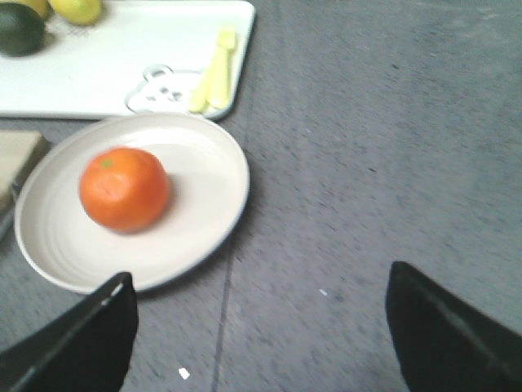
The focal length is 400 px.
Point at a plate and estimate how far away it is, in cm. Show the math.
Location: (69, 249)
Edges: (16, 209), (246, 196)
Size in the image = sqrt((246 - 16)^2 + (209 - 196)^2) = 230 px
Real size: about 19.8 cm
Depth = focal length * real size / size in the image = 400 * 19.8 / 230 = 34.4 cm
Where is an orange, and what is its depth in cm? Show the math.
Location: (124, 183)
Edges: (85, 209), (164, 170)
Size in the image = sqrt((164 - 85)^2 + (209 - 170)^2) = 88 px
Real size: about 6.8 cm
Depth = focal length * real size / size in the image = 400 * 6.8 / 88 = 30.9 cm
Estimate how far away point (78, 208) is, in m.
0.366
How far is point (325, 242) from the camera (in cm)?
31.6
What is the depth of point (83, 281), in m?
0.303
